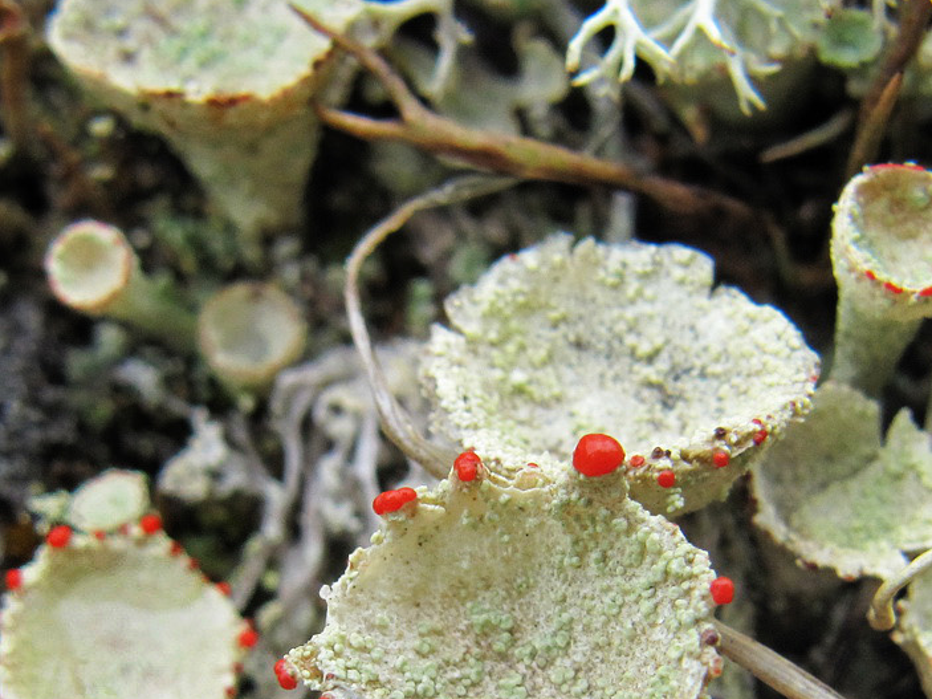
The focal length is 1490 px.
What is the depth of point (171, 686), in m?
0.03
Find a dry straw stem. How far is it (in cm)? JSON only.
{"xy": [363, 340], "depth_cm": 3.2}
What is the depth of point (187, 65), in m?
0.03
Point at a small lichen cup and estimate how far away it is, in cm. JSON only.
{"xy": [521, 650], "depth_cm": 2.8}
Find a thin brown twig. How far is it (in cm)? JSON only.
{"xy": [507, 145], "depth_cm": 3.4}
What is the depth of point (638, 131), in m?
0.04
